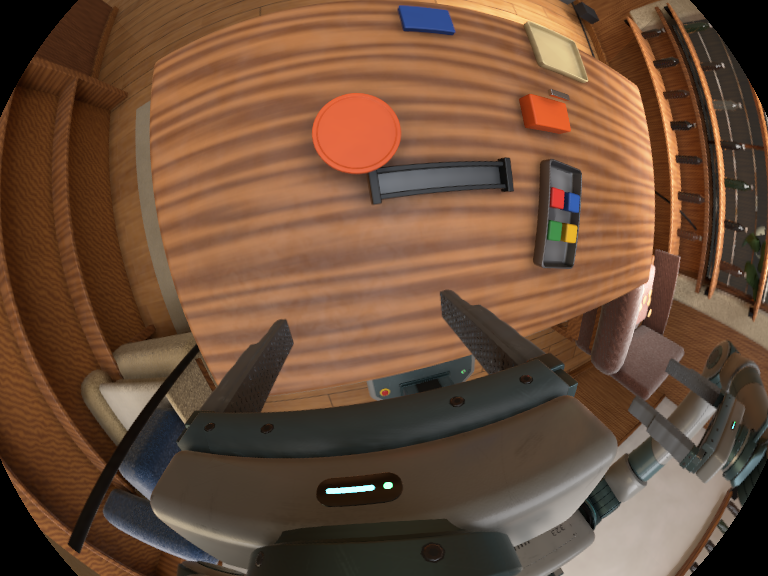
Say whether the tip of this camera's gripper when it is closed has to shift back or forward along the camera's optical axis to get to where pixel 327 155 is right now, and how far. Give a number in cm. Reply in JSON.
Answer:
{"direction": "forward", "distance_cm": 6.1}

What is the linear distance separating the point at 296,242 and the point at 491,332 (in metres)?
0.299

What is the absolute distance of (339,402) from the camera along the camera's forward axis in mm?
1436

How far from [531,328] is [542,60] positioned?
0.559m

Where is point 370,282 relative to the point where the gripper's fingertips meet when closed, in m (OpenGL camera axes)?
(-0.004, 0.034, -0.174)

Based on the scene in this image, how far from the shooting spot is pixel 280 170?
30.8cm

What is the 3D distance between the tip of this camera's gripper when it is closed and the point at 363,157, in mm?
194

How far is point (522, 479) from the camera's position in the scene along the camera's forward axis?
3.6 centimetres

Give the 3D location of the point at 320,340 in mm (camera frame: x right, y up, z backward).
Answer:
(-103, -85, -396)

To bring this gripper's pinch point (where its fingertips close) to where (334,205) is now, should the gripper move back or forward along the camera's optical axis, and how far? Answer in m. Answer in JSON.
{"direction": "forward", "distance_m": 0.131}

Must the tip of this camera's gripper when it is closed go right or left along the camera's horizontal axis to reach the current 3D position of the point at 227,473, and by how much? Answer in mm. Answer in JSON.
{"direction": "left", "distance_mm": 25}

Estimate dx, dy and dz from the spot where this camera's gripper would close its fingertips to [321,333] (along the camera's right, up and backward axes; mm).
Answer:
(-84, -48, -187)

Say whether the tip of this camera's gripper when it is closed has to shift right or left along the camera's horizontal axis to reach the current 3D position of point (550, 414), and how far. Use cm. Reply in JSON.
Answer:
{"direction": "right", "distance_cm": 6.0}

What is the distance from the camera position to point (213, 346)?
0.368m

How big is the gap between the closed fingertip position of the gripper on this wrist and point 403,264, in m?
0.190

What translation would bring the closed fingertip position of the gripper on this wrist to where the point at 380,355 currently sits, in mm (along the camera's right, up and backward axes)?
(10, -90, -217)

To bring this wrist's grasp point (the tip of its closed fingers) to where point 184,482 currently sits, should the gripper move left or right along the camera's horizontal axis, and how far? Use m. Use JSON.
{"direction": "left", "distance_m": 0.038}

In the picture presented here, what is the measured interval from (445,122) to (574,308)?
1.617 feet

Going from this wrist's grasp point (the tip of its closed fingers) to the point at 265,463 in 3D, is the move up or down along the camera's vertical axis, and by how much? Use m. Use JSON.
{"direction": "down", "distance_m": 0.021}

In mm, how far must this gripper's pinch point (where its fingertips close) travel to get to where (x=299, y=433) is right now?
145
